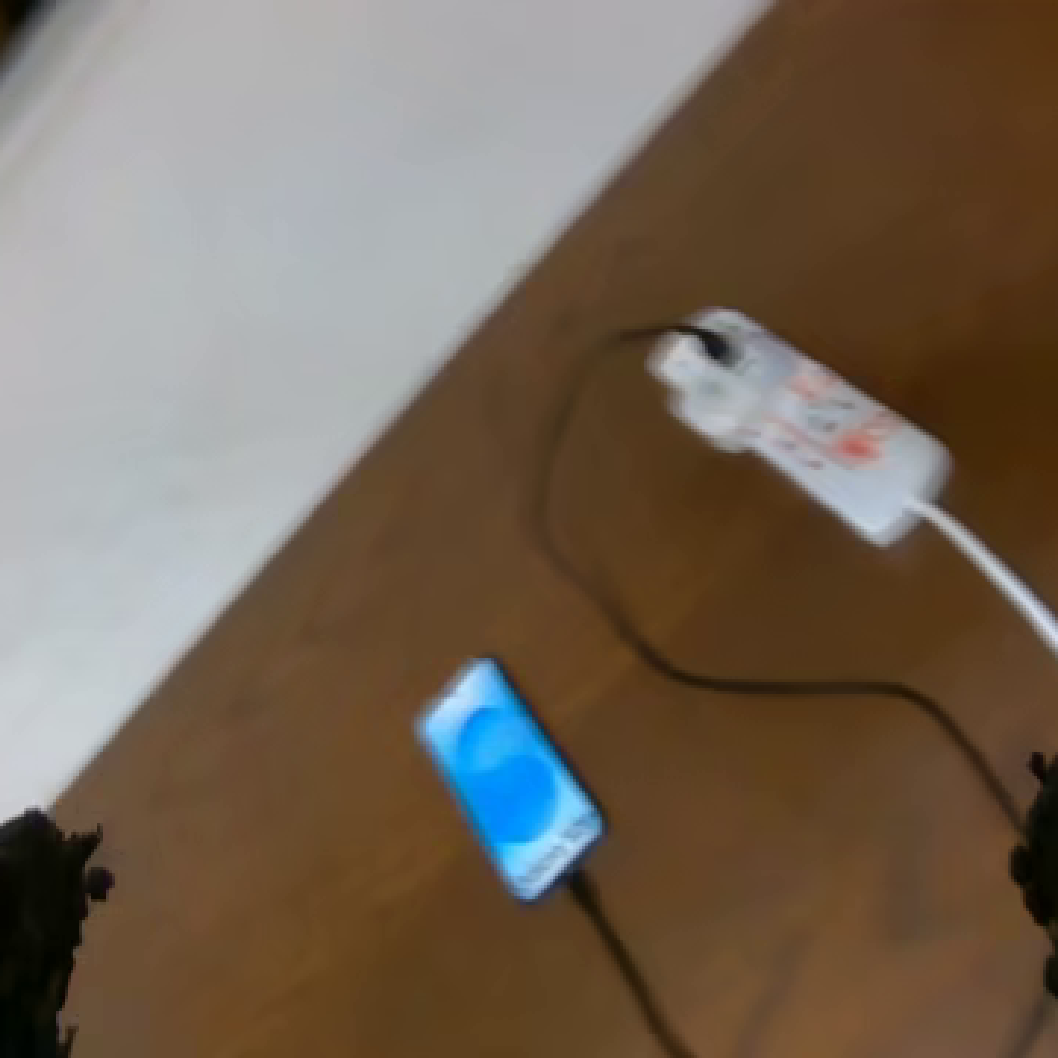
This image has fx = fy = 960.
<question>With respect to the white plug adapter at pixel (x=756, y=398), is the phone on the right or the left as seen in the photo?
A: right
B: left</question>
<answer>B</answer>
<question>Is the white plug adapter too wide for the robot's fingers, which open to 10 centimetres?
A: Yes
B: No</question>
<answer>B</answer>
<question>If the white plug adapter were slid to the phone, which way would it move in the image, down or up?
A: down
B: up</question>
<answer>A</answer>
